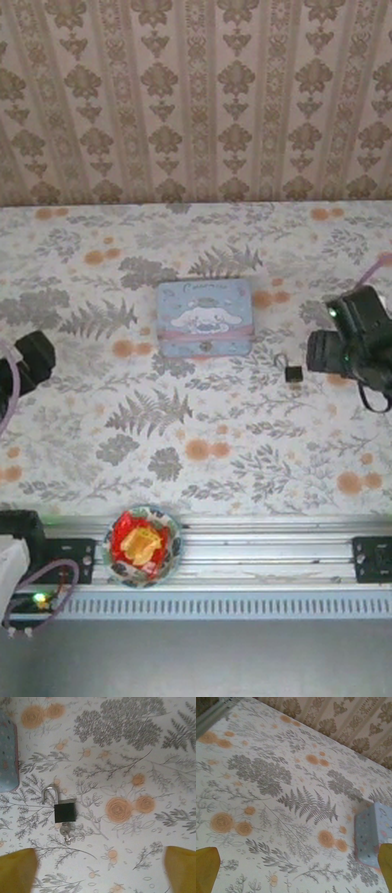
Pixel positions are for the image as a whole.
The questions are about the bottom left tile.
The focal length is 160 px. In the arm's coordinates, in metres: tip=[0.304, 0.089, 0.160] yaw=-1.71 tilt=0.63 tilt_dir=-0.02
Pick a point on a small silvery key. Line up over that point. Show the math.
Small silvery key: pixel (66, 831)
Where the gripper would land: (109, 837)
Offset right in the image ≈ -0.064 m
Offset up in the image ≈ 0.009 m
Image right, in the arm's axes = (cos(yaw), sin(yaw)) = (cos(-1.71), sin(-1.71)) = (-0.139, -0.990)
Image up, in the arm's axes = (-sin(yaw), cos(yaw)) = (0.990, -0.139)
Move = offset right × image right + offset up × image up = -0.064 × (-0.139, -0.990) + 0.009 × (0.990, -0.139) = (0.018, 0.062) m
New position = tip + move = (0.304, 0.089) + (0.018, 0.062) = (0.322, 0.151) m
Distance to move = √(0.018² + 0.062²) = 0.065 m
Lined up before the move (within 0.02 m)? 0.065 ≥ 0.02, so no
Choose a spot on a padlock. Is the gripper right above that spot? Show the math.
Padlock: pixel (65, 812)
Where the gripper would land: (109, 837)
Offset right in the image ≈ -0.065 m
Offset up in the image ≈ 0.036 m
Image right, in the arm's axes = (cos(yaw), sin(yaw)) = (cos(-1.71), sin(-1.71)) = (-0.139, -0.990)
Image up, in the arm's axes = (-sin(yaw), cos(yaw)) = (0.990, -0.139)
Move = offset right × image right + offset up × image up = -0.065 × (-0.139, -0.990) + 0.036 × (0.990, -0.139) = (0.045, 0.059) m
New position = tip + move = (0.304, 0.089) + (0.045, 0.059) = (0.349, 0.148) m
Distance to move = √(0.045² + 0.059²) = 0.074 m
Lined up (within 0.02 m)? 0.074 ≥ 0.02, so no
